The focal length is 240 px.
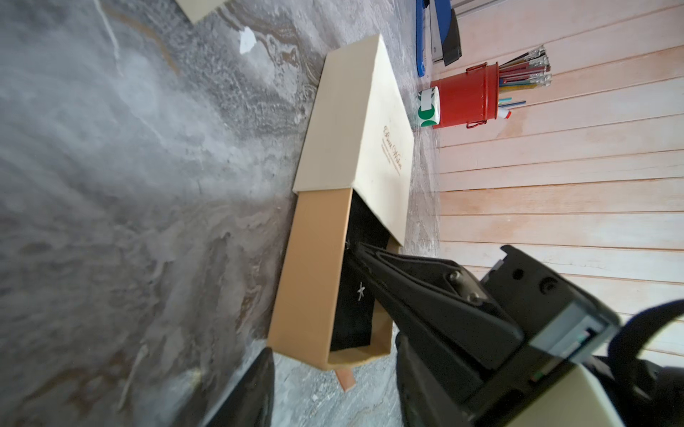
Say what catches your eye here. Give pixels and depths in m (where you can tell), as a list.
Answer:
- pulled-out drawer [314, 266]: 0.103 m
- marble table [111, 184]: 0.062 m
- jewelry box [370, 121]: 0.120 m
- earrings [360, 292]

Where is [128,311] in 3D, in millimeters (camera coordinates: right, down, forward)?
(-56, 24, 65)

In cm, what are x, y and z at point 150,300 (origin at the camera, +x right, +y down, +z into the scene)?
(-5.4, 2.2, 6.9)

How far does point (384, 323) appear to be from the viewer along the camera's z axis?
0.159 metres

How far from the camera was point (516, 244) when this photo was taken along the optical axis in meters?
0.613

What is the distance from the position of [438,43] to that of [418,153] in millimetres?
152

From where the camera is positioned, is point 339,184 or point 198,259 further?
point 339,184

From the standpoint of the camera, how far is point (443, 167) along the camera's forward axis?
0.672 metres

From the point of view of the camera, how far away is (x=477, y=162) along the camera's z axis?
2.082 feet

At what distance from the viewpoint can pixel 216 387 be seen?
3.42 inches

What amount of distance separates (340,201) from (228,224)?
0.152ft

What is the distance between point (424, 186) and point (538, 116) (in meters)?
0.399

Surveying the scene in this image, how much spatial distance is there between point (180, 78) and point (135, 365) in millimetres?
81

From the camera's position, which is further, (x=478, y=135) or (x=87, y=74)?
(x=478, y=135)

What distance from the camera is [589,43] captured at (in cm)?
52.0

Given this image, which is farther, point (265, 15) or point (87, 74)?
point (265, 15)

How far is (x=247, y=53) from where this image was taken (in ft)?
0.324

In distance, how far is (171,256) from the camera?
7.4 cm
